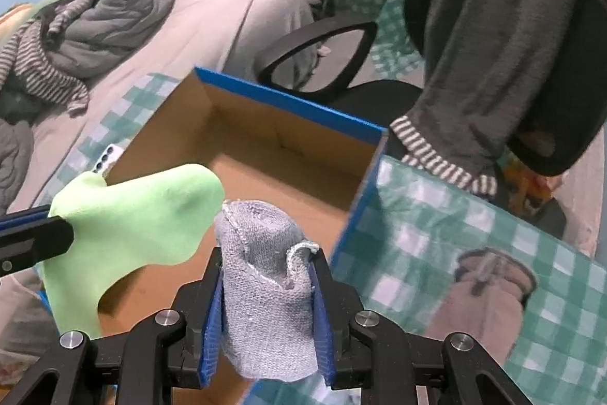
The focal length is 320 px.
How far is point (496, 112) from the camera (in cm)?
45.6
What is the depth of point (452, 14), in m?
0.450
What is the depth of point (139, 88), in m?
0.511
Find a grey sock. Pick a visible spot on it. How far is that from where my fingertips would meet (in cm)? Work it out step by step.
Where the fingertips would meet: pixel (269, 267), depth: about 12.9 cm
Grey sock: pixel (267, 258), depth: about 10.1 cm
Ahead = object depth - fingertip depth = 10.1 - 12.9 = -2.8 cm
Right of the fingertips: about -0.1 cm
Down from the fingertips: about -1.1 cm
Total distance = sqrt(ahead^2 + right^2 + down^2) = sqrt((-2.8)^2 + (-0.1)^2 + (-1.1)^2) = 3.0 cm
